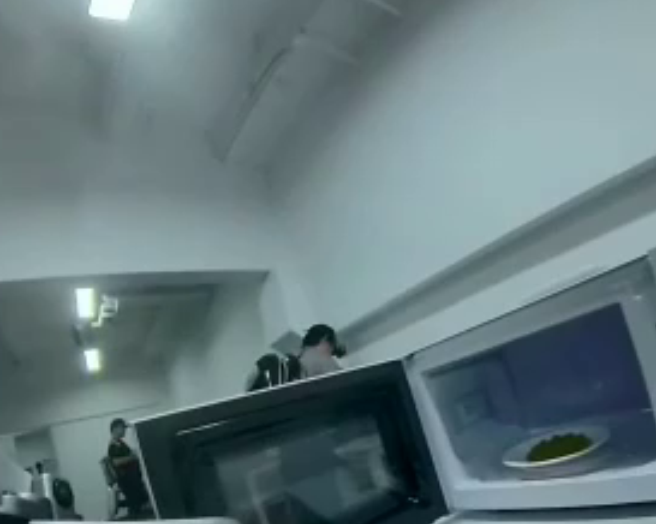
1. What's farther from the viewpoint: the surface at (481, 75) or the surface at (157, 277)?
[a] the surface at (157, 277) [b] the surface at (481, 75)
a
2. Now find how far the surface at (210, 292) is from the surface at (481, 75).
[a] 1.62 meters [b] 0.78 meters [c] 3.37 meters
c
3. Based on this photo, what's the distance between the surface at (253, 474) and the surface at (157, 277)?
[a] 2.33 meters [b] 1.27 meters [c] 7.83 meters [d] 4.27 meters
a
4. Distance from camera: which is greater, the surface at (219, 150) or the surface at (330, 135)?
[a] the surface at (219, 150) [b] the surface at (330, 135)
a
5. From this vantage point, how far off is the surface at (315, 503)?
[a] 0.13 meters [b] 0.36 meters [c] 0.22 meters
b
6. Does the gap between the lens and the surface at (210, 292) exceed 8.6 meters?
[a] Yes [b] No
b
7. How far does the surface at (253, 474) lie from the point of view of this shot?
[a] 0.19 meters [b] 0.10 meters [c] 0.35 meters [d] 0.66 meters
c
